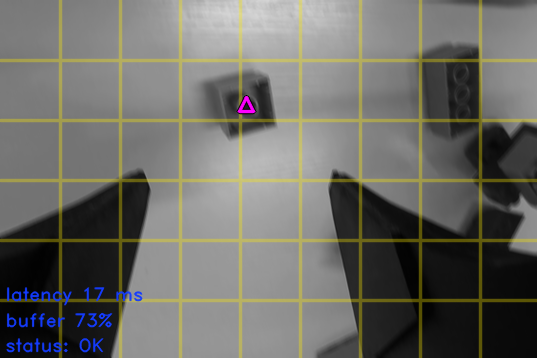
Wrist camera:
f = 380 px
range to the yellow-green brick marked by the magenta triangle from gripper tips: 8.6 cm.
